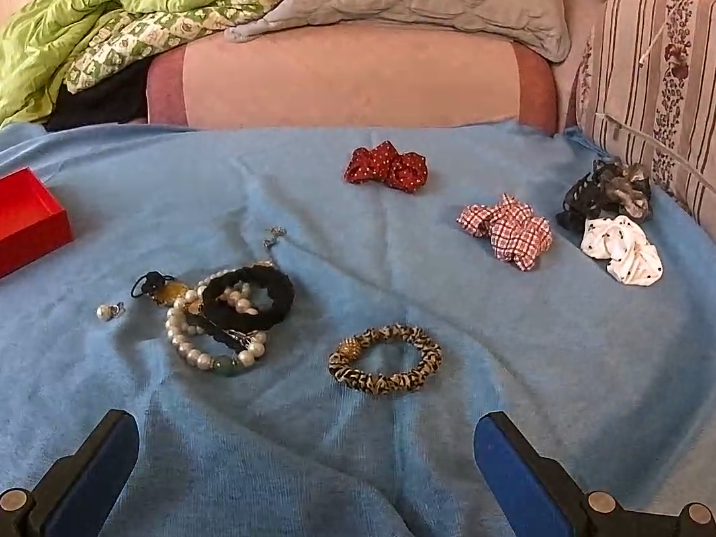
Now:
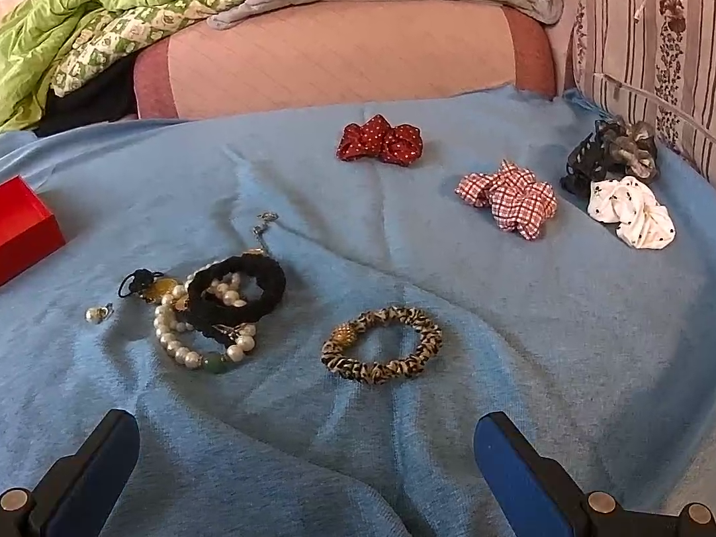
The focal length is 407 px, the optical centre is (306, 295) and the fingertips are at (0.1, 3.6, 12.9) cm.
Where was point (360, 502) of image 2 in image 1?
[363, 501]
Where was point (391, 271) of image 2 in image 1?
[393, 292]
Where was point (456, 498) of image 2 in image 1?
[452, 500]
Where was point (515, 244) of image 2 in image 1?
[511, 273]
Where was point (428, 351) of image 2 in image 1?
[429, 367]
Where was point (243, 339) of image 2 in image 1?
[254, 345]
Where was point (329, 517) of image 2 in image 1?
[333, 515]
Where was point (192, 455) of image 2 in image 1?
[204, 451]
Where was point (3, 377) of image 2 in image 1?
[8, 367]
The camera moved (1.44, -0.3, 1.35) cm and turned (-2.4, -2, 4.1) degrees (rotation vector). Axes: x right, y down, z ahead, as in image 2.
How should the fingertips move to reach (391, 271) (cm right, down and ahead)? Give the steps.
Match in image 1: (393, 292)
Lens distortion: small
Without the rotation = (393, 292) rotated by (2.4, 2, -4.1) degrees = (407, 268)
Parallax in x = 407 - 391 = 16 px
Pixels from centre = 407 - 306 = 101 px
Depth = (focal length × move right - pixels from centre × move ahead) / parallax = (407 × 1.44 - 101 × 1.35) / 16 = (586.08 - 136.35) / 16 = 449.73 / 16 = 28.1 cm
Right of the camera = (x - centre x) × depth / focal length = (391 - 306) × 28.1 / 407 = 5.9 cm
Down from the camera = (y - centre y) × depth / focal length = (271 - 295) × 28.1 / 407 = -1.7 cm
From the fingertips = (right, down, depth) - fingertips = (5.9, -1.7, 28.1) - (0.1, 3.6, 12.9) = (5.8, -5.3, 15.2) cm
Between the fingers? no
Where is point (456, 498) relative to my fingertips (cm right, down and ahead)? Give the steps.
Match in image 1: (452, 500)
Lens distortion: large, but it mostly cancels out here
Without the rotation = (452, 500) rotated by (2.4, 2, -4.1) degrees = (479, 470)
Parallax in y = 470 - 498 = -28 px
Pixels from centre = 470 - 295 = 175 px
Depth = (focal length × move down - pixels from centre × move ahead) / parallax = (407 × (-0.3) - 175 × 1.35) / (-28) = (-122.1 - 236.25) / (-28) = -358.35 / (-28) = 12.8 cm
Right of the camera ≈ 5.5 cm
Down from the camera ≈ 7.4 cm
From the fingertips = (right, down, depth) - fingertips = (5.5, 7.4, 12.8) - (0.1, 3.6, 12.9) = (5.4, 3.8, -0.1) cm
Between the fingers? no
